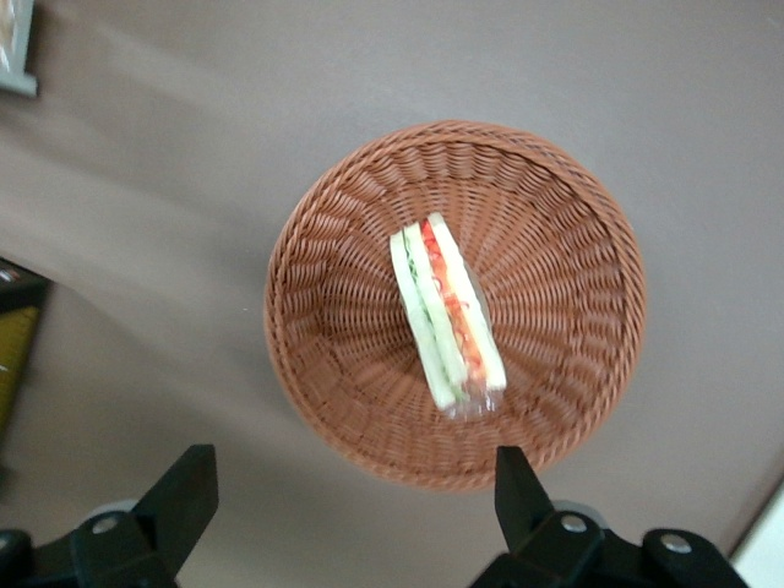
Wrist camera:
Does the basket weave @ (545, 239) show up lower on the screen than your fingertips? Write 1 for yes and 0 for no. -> 0
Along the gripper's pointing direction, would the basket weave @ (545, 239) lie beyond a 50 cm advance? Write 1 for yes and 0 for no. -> 0
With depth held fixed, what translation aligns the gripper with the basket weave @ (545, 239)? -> Right by 13.7 cm and up by 6.3 cm
